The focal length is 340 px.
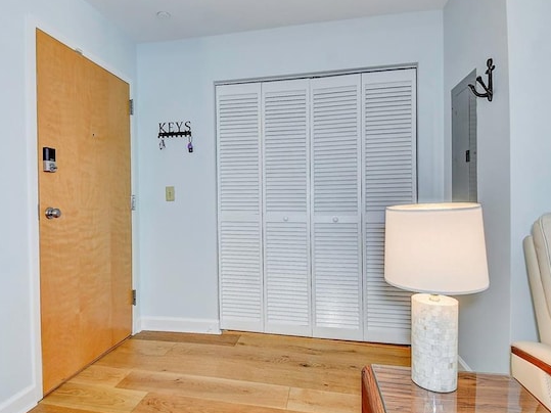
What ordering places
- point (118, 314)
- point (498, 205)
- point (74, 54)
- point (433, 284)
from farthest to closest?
point (118, 314)
point (74, 54)
point (498, 205)
point (433, 284)

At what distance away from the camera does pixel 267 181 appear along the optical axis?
252 cm

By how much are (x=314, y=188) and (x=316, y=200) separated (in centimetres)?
9

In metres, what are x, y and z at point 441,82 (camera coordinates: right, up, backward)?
(1.08, 0.81, -2.30)

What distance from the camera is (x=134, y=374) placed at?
6.44 feet

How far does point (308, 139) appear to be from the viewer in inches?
96.6

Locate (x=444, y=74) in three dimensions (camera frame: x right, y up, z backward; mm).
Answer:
(1090, 860, -2283)

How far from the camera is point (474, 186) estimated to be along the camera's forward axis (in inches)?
73.2

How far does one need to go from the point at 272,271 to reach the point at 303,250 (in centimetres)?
28

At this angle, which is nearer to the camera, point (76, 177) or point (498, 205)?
point (498, 205)

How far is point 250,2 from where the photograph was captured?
82.3 inches

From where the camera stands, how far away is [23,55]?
159 centimetres

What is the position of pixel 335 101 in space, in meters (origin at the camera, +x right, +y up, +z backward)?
(0.42, 0.74, -2.42)

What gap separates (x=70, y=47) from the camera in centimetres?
190

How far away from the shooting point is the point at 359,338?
2.46 m

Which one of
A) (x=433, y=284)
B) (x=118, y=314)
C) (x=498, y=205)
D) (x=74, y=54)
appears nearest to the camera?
(x=433, y=284)

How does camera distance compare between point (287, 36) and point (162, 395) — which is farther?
point (287, 36)

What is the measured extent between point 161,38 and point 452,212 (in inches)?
94.3

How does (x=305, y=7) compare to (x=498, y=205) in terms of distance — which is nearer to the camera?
(x=498, y=205)

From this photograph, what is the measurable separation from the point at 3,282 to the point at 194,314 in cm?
136

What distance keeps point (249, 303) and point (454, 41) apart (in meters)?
2.18

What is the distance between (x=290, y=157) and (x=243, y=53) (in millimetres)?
839

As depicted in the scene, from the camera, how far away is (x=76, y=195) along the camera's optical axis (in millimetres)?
1940
